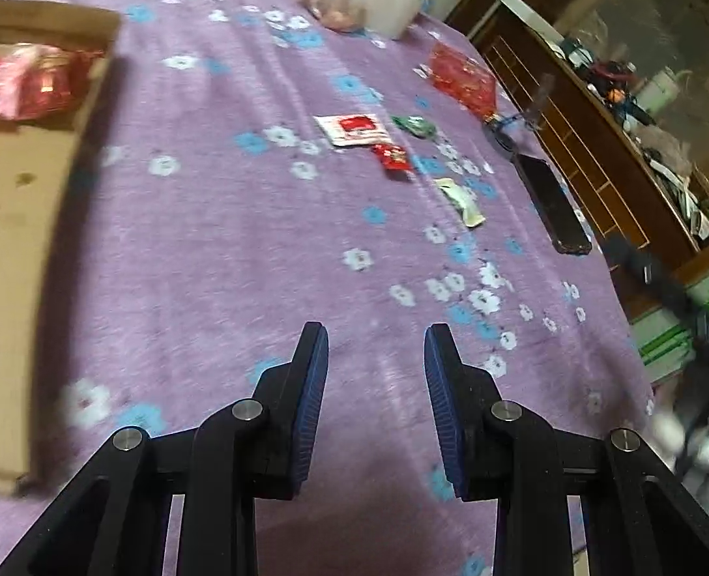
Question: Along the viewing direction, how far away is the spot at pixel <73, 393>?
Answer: around 143 millimeters

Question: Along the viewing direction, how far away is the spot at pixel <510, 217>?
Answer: around 415 millimeters

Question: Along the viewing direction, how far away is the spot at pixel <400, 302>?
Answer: around 271 millimeters

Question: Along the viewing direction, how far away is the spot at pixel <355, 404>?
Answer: around 217 millimeters

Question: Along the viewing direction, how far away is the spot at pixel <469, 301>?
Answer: around 308 millimeters

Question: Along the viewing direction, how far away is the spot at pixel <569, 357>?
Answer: around 342 millimeters

